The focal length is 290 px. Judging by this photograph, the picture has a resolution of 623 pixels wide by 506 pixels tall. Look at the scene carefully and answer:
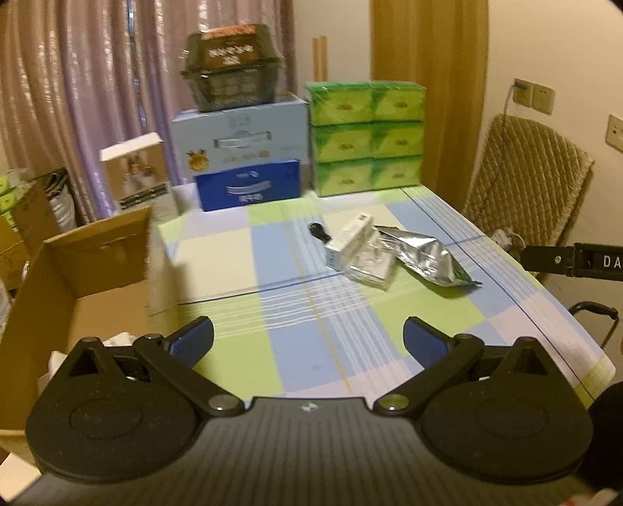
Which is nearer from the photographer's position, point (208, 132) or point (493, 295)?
point (493, 295)

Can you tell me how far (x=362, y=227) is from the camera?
48.4 centimetres

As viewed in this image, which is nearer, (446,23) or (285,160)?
(285,160)

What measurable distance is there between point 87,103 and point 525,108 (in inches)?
77.15

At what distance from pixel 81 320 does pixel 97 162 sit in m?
1.34

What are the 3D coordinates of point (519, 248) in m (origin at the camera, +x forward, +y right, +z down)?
(0.765, 0.684, 0.001)

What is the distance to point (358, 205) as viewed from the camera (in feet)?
2.04

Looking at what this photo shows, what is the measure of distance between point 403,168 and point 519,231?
51.2 centimetres

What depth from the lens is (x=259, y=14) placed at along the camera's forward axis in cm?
110.2

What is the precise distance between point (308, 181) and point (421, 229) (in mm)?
306

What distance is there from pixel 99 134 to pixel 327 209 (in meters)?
1.42

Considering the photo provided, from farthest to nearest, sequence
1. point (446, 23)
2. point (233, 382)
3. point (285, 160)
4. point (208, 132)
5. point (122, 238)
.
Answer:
point (446, 23) → point (285, 160) → point (208, 132) → point (122, 238) → point (233, 382)

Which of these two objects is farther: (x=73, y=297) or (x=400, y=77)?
(x=400, y=77)

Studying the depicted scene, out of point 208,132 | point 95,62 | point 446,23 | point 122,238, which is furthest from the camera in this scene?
point 95,62

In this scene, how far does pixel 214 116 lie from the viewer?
1.651ft

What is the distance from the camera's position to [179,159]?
0.53 metres

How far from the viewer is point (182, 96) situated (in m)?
1.25

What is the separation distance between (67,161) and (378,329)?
5.611 ft

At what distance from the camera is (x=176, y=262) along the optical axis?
0.48 metres

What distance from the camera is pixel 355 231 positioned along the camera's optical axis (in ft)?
1.55

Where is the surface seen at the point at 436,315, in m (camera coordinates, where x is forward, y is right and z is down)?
(0.372, 0.178, 0.094)

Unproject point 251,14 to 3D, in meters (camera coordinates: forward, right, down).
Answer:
(1.098, -0.295, -1.191)

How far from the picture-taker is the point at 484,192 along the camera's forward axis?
0.92 metres
